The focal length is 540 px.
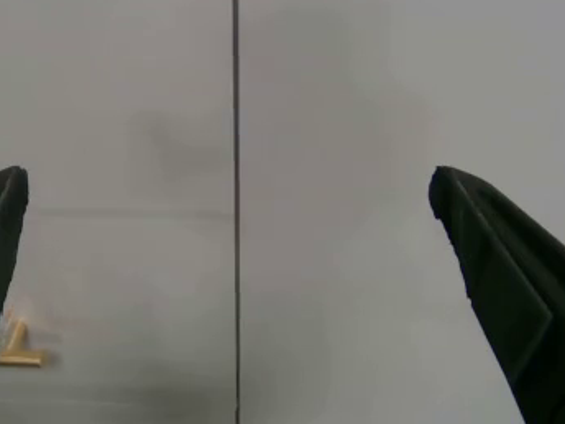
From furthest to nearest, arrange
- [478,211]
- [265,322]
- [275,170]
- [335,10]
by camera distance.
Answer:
[265,322], [275,170], [335,10], [478,211]

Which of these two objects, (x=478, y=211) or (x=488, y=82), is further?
(x=488, y=82)

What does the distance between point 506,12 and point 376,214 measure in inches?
4.71

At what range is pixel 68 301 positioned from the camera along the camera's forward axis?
13.54 inches

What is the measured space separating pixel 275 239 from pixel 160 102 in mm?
112

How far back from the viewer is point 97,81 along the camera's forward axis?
22.3 cm

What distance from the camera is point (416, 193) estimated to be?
0.958 ft

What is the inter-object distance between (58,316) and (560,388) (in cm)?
33.2

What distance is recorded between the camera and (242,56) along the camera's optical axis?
0.728 ft

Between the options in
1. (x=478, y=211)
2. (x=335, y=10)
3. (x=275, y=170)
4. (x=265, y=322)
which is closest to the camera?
(x=478, y=211)

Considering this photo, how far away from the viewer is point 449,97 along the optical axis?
248mm

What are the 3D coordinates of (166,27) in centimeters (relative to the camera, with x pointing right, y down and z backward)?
(-4.6, -7.4, -20.8)

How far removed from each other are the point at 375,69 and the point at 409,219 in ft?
0.335

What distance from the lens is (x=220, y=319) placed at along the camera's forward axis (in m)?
0.371

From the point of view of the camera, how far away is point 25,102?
22.7cm

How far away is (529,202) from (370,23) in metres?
0.145

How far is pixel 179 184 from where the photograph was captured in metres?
0.274

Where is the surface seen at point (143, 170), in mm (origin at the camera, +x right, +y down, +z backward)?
(-71, -21, -264)

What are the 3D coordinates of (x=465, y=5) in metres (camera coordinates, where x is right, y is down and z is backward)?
(0.068, -0.078, -0.214)

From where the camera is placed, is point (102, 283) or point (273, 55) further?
point (102, 283)

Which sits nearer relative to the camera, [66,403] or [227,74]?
[227,74]

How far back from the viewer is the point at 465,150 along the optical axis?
272 millimetres

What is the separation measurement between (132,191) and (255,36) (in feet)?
0.354
